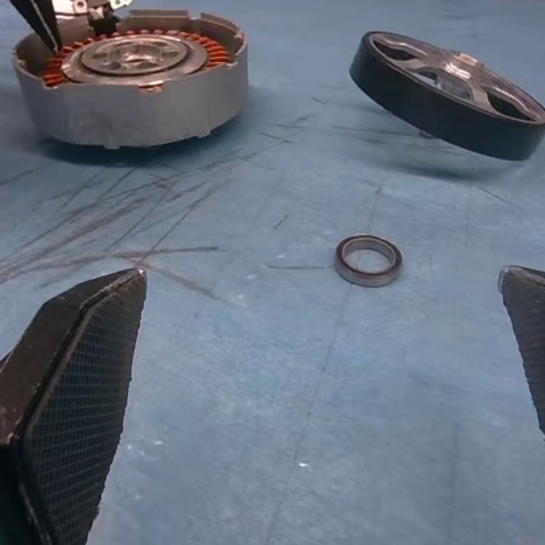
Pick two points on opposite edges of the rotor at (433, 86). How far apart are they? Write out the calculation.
Actual size ≈ 8.1 cm
Endpoints: (358, 49), (540, 140)
Apparent size = √((540 - 358)² + (140 - 49)²) = 203 px
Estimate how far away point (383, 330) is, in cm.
14.4
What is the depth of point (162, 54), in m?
0.223
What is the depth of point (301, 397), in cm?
12.7
